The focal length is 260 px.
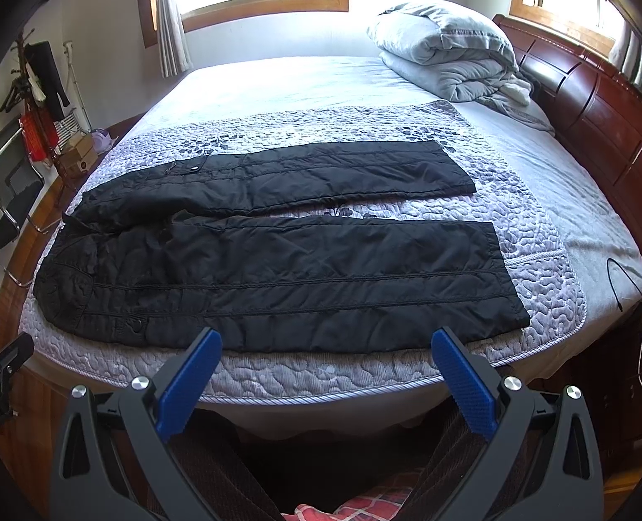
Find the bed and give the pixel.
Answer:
(575, 186)

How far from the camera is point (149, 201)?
38.9cm

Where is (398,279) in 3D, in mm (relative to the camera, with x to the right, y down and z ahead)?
(106, 26, 341)

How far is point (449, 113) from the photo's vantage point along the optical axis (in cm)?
68.6

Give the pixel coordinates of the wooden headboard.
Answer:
[595, 107]

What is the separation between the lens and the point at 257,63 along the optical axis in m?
1.15

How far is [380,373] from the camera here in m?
0.28

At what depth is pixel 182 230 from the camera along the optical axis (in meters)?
0.36

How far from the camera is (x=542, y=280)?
1.085 ft

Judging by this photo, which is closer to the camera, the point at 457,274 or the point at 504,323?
the point at 504,323

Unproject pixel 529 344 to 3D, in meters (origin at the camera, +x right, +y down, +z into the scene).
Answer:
(0.312, 0.127, 0.273)

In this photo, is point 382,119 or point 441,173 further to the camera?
point 382,119

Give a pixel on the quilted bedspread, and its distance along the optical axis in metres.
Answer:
(308,378), 0.278 metres

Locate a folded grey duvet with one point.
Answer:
[445,48]

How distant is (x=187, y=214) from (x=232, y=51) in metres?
1.98

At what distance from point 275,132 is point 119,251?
48.5 centimetres

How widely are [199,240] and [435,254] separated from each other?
36.4 cm

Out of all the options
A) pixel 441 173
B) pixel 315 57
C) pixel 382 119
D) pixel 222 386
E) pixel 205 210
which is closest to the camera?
pixel 222 386

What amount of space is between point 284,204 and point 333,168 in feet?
0.42

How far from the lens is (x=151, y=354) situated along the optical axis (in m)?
0.28

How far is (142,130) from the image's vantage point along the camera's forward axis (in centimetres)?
72.6
